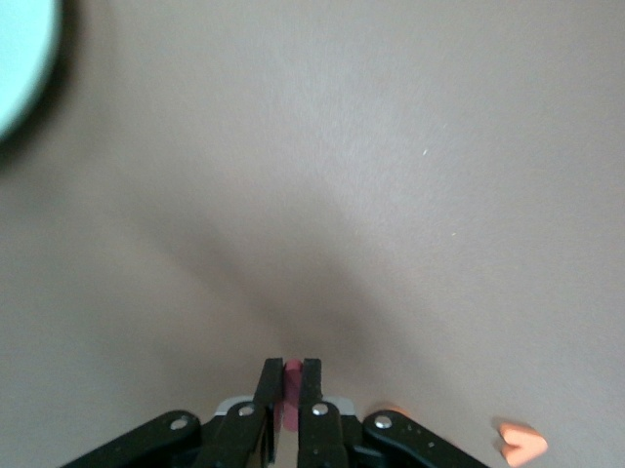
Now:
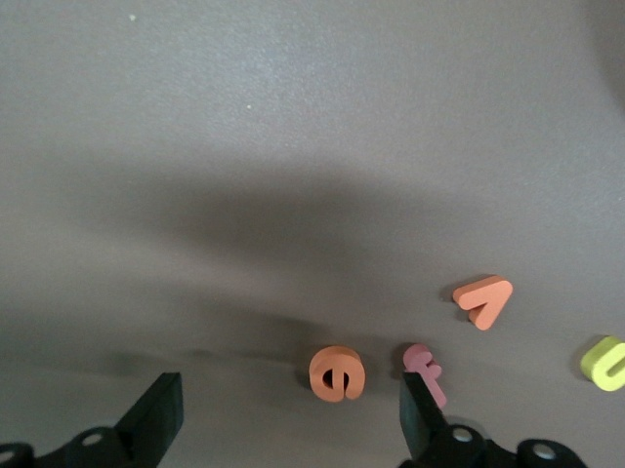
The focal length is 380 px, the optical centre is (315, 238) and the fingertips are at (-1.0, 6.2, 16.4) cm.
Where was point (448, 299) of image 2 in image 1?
[495, 427]
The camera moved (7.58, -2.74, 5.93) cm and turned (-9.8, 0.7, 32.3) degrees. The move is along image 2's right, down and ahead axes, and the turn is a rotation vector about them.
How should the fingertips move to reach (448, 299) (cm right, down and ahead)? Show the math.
Match in image 1: (495, 427)
Lens distortion: small
With the camera's turn undone = (495, 427) rotated by (9.8, -0.7, -32.3) degrees = (534, 239)
Shift in x = 534 - 448 = 86 px
Pixels from centre = 534 - 315 = 219 px
Depth = (focal length · move right - pixels from centre · move ahead) / shift = (380 · 7.58 - 219 · 5.93) / 86 = (2880.4 - 1298.67) / 86 = 1581.73 / 86 = 18.4 cm
Right of the camera = (x - centre x) · depth / focal length = (448 - 315) · 18.4 / 380 = 6.4 cm
Down from the camera = (y - centre y) · depth / focal length = (299 - 238) · 18.4 / 380 = 3.0 cm
Offset = (right, down, depth) - fingertips = (6.4, 3.0, 18.4) - (-1.0, 6.2, 16.4) = (7.4, -3.2, 2.0) cm
Between the fingers? no
